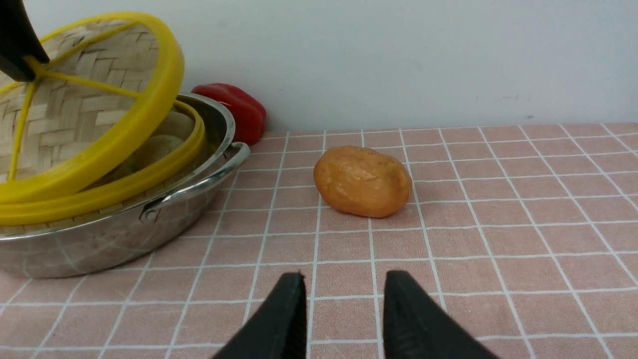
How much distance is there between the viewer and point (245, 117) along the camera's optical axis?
524 mm

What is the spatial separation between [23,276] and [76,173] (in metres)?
0.13

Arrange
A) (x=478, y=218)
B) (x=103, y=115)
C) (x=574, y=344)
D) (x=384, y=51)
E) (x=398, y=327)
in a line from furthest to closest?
(x=384, y=51) → (x=478, y=218) → (x=103, y=115) → (x=574, y=344) → (x=398, y=327)

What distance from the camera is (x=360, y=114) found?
22.80 inches

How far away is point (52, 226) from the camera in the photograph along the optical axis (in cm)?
31.5

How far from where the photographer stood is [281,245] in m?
0.39

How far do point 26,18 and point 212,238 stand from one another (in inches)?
8.54

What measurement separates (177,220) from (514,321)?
0.26m

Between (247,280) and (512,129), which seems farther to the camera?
(512,129)

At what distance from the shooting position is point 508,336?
29.4 centimetres

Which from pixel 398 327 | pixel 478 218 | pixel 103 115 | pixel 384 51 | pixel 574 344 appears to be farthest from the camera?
pixel 384 51

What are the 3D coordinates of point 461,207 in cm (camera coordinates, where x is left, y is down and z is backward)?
(-12.3, 1.8, -42.0)

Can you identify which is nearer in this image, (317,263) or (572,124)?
(317,263)

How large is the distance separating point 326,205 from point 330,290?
0.11 meters

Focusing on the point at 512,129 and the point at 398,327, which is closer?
the point at 398,327

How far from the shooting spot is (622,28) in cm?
49.9

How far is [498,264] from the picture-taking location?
0.35 metres

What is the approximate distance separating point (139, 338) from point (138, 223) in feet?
0.27

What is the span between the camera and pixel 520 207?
41.6 cm

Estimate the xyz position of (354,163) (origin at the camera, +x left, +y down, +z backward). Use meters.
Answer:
(-0.022, -0.021, -0.388)

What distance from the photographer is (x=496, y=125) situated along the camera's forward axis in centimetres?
57.4

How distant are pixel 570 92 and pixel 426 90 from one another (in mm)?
171

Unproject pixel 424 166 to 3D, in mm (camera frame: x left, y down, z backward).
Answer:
(-104, -23, -489)
